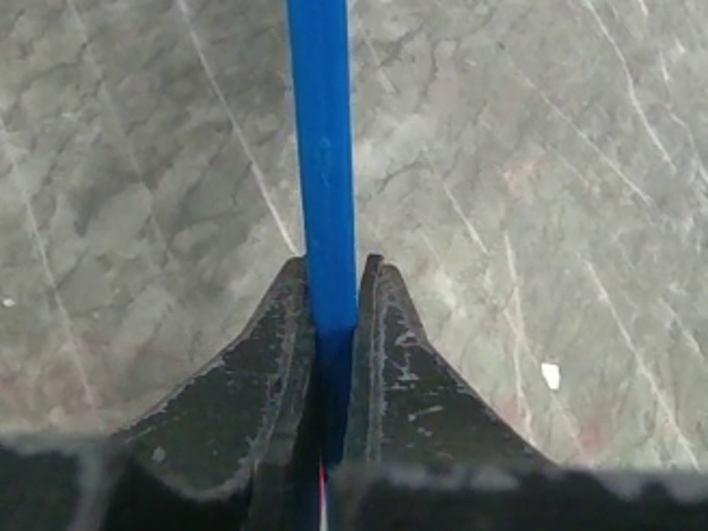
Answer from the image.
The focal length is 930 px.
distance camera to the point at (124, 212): 27.8 centimeters.
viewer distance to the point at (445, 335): 31.9 centimeters.
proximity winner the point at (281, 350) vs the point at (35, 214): The point at (281, 350).
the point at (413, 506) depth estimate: 3.4 centimeters.
